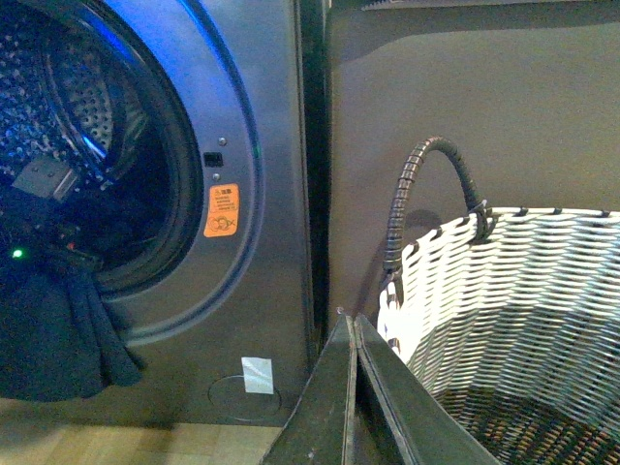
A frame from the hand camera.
Q: Quick check: the orange sticker wider than 0.066 metres? True or false?
A: False
Q: Depth comparison between the basket and the washing machine near (169,101): which is farther? Reply in plain English.
A: The basket sits farther back.
Q: the depth at the dark looped handle, in meters? Reply in plain English.
A: About 0.26 metres from the camera.
Q: If I'm looking through this camera, how far away is the orange sticker, in meters? Reply in plain English.
A: Looks like 0.42 metres.
